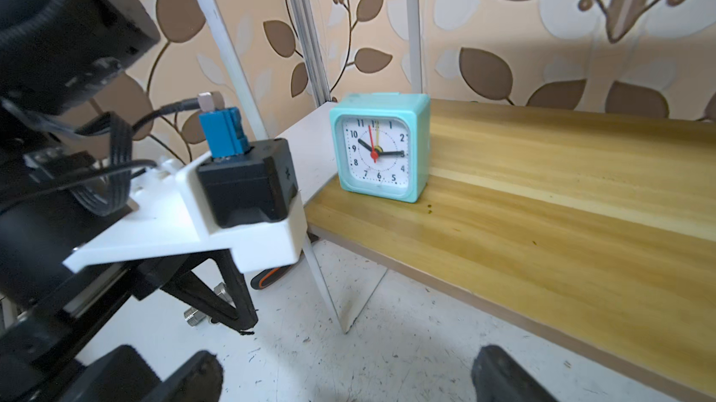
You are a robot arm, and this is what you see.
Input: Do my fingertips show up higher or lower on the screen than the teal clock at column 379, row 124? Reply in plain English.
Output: In the 2D image, the fingertips appear lower than the teal clock at column 379, row 124.
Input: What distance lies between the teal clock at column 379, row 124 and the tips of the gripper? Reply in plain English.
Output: From the end effector fingertips to the teal clock it is 130 millimetres.
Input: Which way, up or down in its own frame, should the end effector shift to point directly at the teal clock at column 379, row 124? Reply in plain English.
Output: To aim directly at the teal clock at column 379, row 124, the end effector must shift, in its own frame, up.
